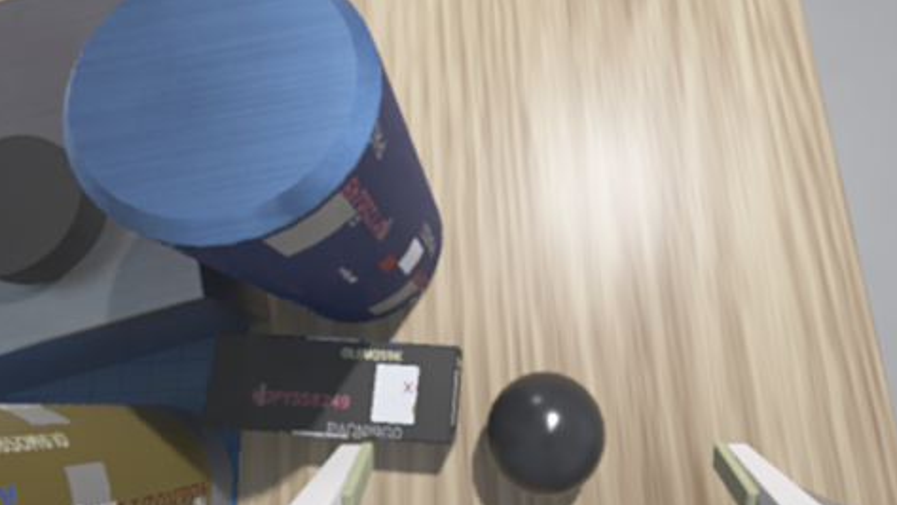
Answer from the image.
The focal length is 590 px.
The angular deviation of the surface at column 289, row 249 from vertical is 0°.
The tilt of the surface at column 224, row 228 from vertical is 45°.
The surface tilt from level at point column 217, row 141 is 0°.
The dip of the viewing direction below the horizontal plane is 75°.
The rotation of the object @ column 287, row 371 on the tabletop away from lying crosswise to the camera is 5°.
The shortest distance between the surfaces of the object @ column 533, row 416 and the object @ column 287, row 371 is 0.011 metres.
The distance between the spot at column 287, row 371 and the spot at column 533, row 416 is 0.085 metres.
